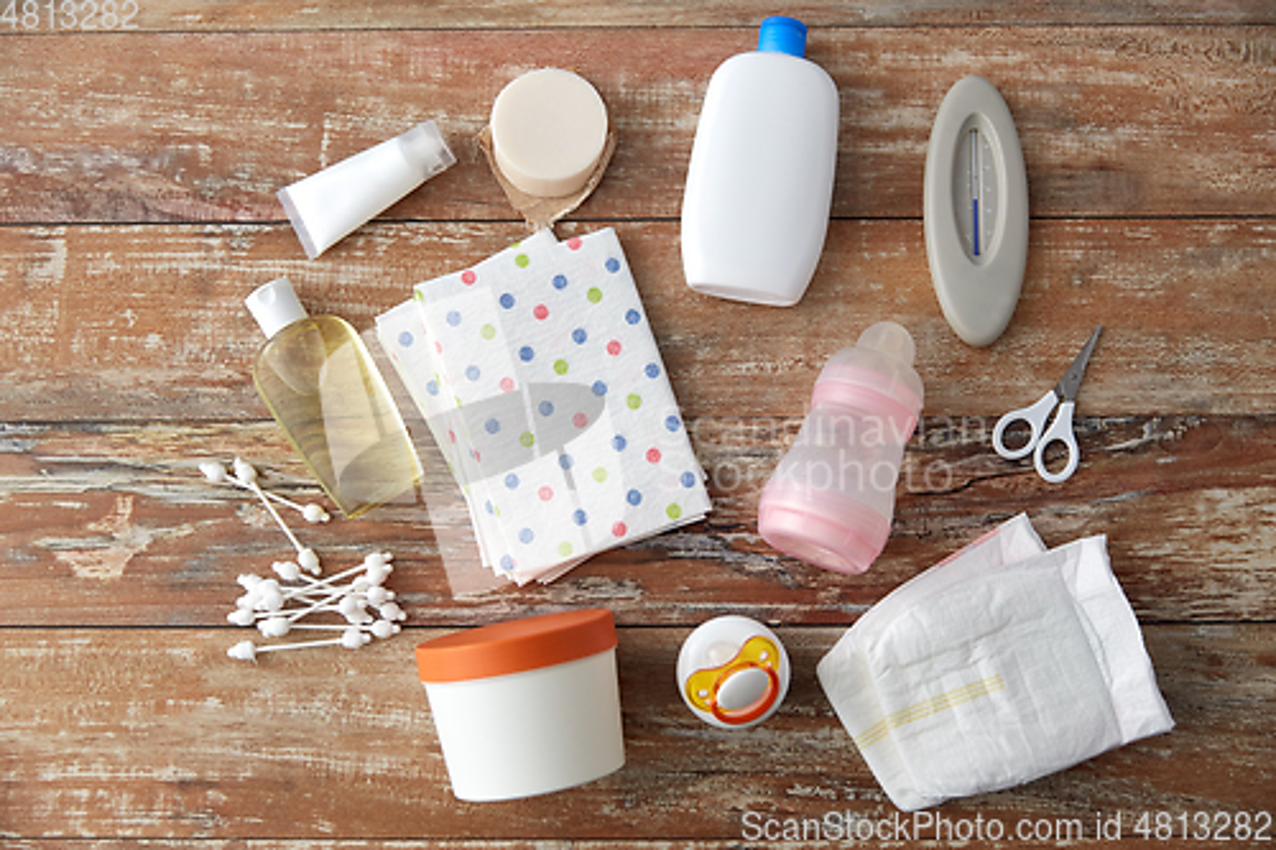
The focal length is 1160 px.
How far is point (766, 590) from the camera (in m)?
0.76
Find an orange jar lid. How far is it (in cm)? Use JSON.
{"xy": [516, 647], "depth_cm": 66.3}
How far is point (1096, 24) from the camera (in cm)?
79.0
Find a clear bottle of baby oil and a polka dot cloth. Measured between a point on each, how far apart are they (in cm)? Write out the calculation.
Clear bottle of baby oil: at (330, 402), depth ≈ 75.0 cm
Polka dot cloth: at (549, 402), depth ≈ 75.9 cm
Gap across the image ≈ 14.1 cm
Depth gap = 75.9 - 75.0 = 0.9 cm
Total distance = sqrt(gap across the image^2 + depth gap^2) = sqrt(14.1^2 + 0.9^2) = 14.1 cm
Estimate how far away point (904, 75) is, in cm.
78.6
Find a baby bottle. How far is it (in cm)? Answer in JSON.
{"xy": [845, 455], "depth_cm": 73.9}
